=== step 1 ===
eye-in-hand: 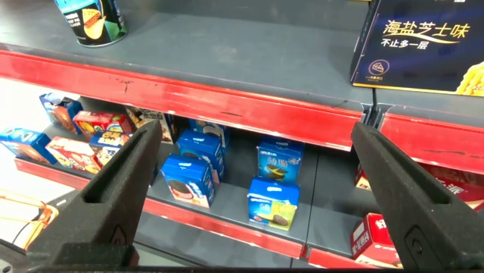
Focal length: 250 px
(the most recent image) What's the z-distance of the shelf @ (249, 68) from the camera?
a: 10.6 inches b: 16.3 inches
a
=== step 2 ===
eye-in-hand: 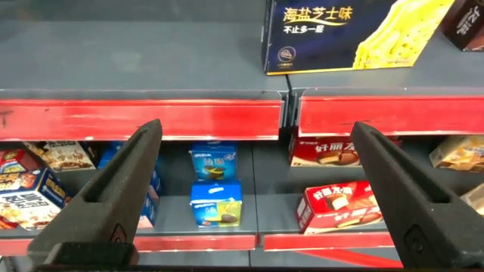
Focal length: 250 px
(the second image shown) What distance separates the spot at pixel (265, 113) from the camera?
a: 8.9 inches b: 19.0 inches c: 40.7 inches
a
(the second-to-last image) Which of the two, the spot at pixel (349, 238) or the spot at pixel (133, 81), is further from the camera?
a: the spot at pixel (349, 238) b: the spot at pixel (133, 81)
a
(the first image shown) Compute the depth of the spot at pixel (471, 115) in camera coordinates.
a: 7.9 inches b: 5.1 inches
a
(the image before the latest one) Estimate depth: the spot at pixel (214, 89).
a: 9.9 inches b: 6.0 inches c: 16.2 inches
a
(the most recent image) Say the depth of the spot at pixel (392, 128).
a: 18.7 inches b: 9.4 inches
b
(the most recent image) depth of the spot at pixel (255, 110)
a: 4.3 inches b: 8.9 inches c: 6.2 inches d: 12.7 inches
b
